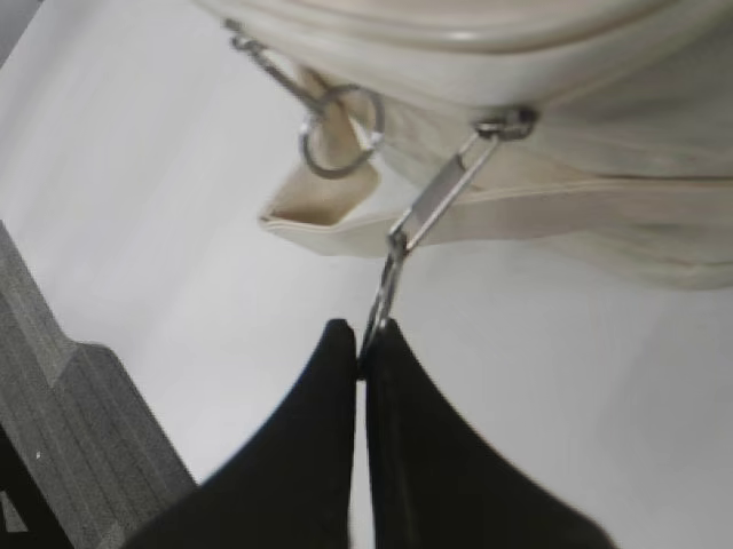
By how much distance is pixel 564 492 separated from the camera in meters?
0.139

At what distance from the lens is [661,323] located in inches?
5.28

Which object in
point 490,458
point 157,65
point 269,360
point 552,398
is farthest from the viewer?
point 157,65

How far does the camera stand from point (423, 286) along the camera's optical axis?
168mm

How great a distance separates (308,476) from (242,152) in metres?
0.167

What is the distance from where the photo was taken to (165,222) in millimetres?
234

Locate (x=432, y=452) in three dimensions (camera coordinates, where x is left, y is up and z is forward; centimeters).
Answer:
(-0.8, -2.6, 7.4)

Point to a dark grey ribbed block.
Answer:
[69, 456]

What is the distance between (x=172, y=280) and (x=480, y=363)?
132 millimetres

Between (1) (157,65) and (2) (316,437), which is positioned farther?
(1) (157,65)

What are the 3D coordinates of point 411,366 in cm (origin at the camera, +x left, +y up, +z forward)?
(-0.7, -2.0, 9.8)

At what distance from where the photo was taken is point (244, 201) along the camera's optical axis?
0.212 meters

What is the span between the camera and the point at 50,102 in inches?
11.80

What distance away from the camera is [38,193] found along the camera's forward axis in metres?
0.292

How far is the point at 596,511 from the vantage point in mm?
135

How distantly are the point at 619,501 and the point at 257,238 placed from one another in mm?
139

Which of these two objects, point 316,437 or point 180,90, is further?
point 180,90

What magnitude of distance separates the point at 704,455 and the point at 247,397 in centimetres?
13.6
